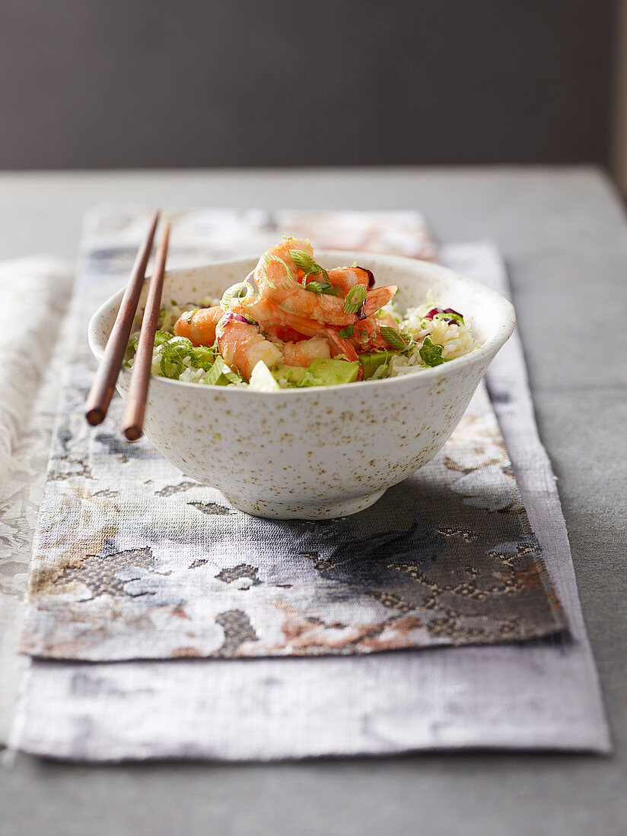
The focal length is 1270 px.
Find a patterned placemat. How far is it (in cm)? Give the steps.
Position in the image: (265, 569)
Edges: (51, 469), (549, 577)
Span in the image = sqrt((549 - 51)**2 + (577 - 469)**2) = 510 px
Actual span ~ 19.9 cm
Depth = focal length * actual span / span in the image = 1270 * 19.9 / 510 = 49.6 cm
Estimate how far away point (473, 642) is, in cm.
44.7
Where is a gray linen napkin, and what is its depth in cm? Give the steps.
Position in the image: (351, 684)
Edges: (20, 746), (577, 600)
Span in the image = sqrt((577 - 20)**2 + (746 - 600)**2) = 576 px
Actual span ~ 19.3 cm
Depth = focal length * actual span / span in the image = 1270 * 19.3 / 576 = 42.6 cm
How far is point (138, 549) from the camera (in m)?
0.50
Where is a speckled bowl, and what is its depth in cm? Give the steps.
Position in the image: (323, 419)
Edges: (152, 442), (510, 332)
Span in the image = sqrt((510 - 152)**2 + (442 - 332)**2) = 375 px
Actual span ~ 14.2 cm
Depth = focal length * actual span / span in the image = 1270 * 14.2 / 375 = 48.1 cm
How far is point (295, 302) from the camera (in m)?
0.49
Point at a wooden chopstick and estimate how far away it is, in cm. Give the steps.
Position in the image: (145, 347)
Edges: (128, 441), (167, 223)
Span in the image = sqrt((167 - 128)**2 + (441 - 223)**2) = 221 px
Actual span ~ 7.9 cm
Depth = focal length * actual span / span in the image = 1270 * 7.9 / 221 = 45.4 cm
